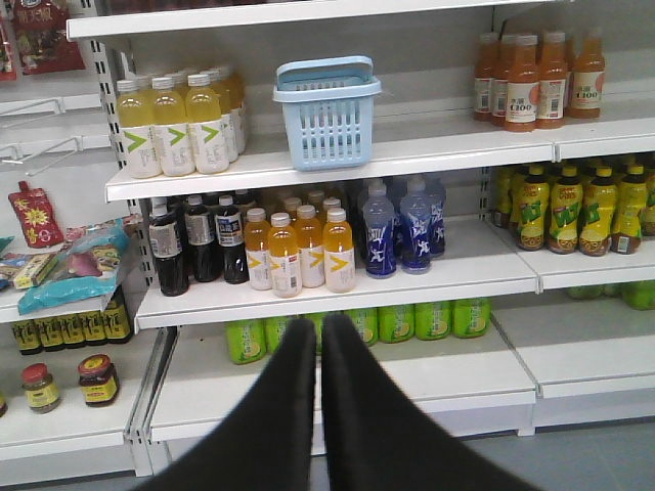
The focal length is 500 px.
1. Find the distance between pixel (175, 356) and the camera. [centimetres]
136.3 cm
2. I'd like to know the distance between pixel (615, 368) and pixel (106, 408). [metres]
1.204 m
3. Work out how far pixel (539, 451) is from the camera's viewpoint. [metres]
1.194 m
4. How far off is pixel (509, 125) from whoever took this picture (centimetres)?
111.9 cm
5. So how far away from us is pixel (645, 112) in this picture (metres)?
1.190 m
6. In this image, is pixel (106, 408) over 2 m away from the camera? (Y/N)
N
